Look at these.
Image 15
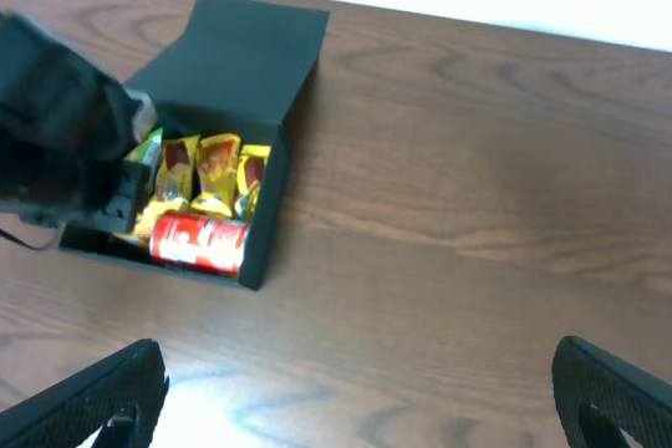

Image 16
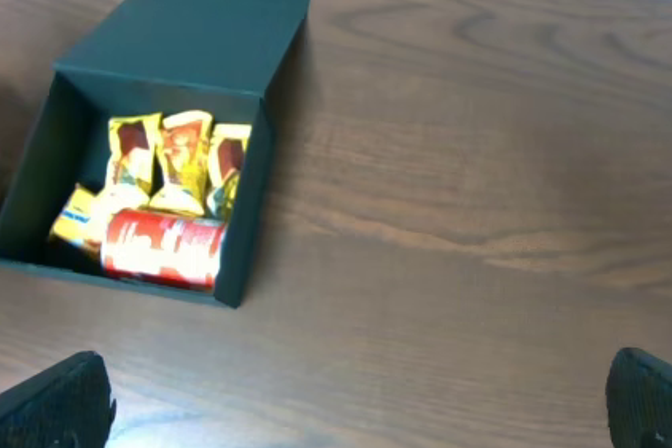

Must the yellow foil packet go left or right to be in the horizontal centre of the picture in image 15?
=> right
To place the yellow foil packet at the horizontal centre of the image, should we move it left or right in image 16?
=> right
